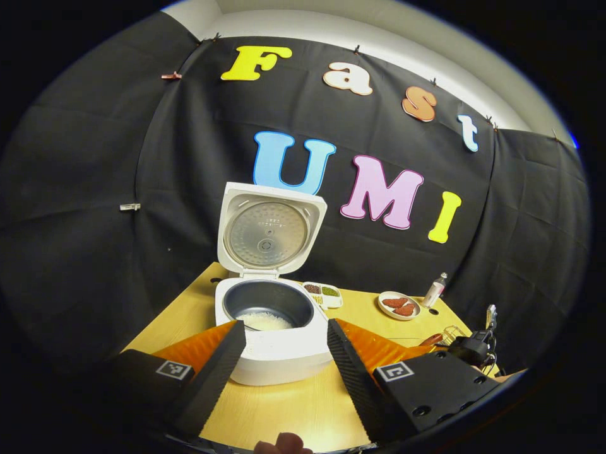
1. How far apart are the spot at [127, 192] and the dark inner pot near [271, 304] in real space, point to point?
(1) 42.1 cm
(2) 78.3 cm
(2) 78.3 cm
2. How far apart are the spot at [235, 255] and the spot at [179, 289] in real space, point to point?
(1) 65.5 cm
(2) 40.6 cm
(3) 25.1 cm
(1) 65.5 cm
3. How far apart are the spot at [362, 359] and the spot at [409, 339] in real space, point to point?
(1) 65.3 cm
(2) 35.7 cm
(1) 65.3 cm
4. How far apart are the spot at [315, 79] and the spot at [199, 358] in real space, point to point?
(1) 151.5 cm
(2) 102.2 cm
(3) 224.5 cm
(2) 102.2 cm
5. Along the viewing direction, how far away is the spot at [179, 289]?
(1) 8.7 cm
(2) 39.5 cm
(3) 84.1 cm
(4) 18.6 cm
(3) 84.1 cm
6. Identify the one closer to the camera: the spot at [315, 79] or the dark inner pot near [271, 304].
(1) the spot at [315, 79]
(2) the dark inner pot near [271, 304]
(2) the dark inner pot near [271, 304]
